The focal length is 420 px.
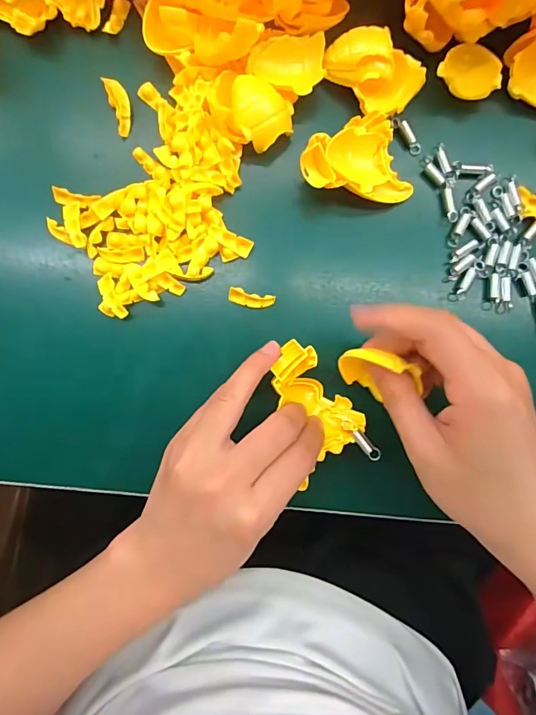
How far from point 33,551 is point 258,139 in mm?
498

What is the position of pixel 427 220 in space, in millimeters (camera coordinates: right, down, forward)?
(109, -95, 287)

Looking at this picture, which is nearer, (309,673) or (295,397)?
(295,397)

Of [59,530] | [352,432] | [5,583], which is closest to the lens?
[352,432]

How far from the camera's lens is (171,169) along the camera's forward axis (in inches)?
10.02

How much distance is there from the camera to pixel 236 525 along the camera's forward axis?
20.1 centimetres

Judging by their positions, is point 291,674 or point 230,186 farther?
point 291,674

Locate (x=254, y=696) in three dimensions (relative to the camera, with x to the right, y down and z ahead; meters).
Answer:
(-0.009, 0.204, 0.274)

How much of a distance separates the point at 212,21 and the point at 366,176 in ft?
0.465

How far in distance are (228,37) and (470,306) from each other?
22.5 centimetres

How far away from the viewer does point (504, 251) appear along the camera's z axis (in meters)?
0.273

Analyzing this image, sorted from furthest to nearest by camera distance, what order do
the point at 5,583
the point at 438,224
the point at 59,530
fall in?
the point at 59,530, the point at 5,583, the point at 438,224

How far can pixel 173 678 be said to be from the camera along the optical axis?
298 millimetres

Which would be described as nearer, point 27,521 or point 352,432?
point 352,432

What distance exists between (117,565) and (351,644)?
0.567 feet

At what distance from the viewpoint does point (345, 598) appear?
326 mm

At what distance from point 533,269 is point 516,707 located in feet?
1.778

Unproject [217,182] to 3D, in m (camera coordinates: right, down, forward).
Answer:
(-0.032, -0.113, 0.262)

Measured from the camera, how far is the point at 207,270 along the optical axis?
26.6 centimetres

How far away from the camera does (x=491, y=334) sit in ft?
0.949

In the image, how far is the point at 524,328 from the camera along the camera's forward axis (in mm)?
286

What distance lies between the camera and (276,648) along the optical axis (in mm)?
298

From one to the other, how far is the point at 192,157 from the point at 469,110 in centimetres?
19.5
